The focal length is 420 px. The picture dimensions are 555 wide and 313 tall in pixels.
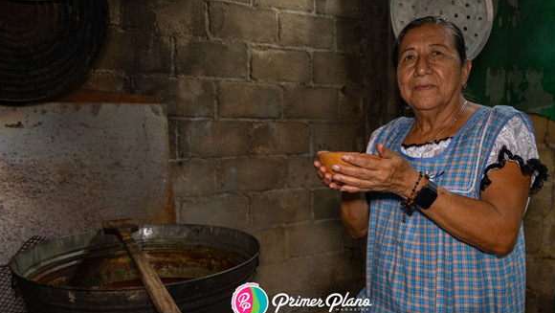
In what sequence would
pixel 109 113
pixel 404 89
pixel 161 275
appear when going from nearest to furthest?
1. pixel 404 89
2. pixel 161 275
3. pixel 109 113

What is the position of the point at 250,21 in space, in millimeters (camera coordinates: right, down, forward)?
(-177, -891, 2796)

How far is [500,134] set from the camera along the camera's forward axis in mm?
1347

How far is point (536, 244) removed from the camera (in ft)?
8.35

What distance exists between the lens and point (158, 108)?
253cm

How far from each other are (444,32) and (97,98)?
1.84 metres

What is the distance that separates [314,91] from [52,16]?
5.48ft

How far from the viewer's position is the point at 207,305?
56.6 inches

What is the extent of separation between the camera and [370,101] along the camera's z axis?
3.25 meters

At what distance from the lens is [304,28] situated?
9.80 ft

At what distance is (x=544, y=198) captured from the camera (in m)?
2.49

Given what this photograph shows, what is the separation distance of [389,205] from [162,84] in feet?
5.29

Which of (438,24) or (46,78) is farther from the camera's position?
(46,78)

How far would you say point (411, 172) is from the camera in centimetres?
124

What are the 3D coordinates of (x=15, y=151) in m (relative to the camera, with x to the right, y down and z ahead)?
(-1.32, -0.02, 2.20)

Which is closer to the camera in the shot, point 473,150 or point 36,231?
point 473,150

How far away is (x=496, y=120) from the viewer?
1.39 m

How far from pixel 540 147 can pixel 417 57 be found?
147cm

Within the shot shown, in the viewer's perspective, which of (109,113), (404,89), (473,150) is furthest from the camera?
(109,113)

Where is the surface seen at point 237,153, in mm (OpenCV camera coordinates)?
(-262, -19, 2827)

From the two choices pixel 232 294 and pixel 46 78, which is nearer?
pixel 232 294

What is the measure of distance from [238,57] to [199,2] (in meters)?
0.41

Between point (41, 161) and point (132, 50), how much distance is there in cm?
78
